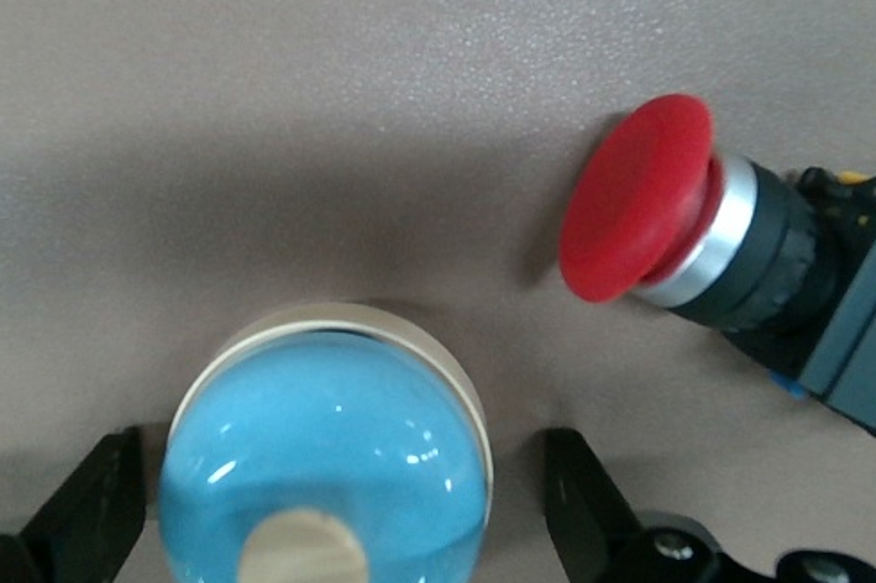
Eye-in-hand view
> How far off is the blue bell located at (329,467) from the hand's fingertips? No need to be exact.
The blue bell located at (329,467) is 6 cm away.
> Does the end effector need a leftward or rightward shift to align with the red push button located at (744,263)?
Right.
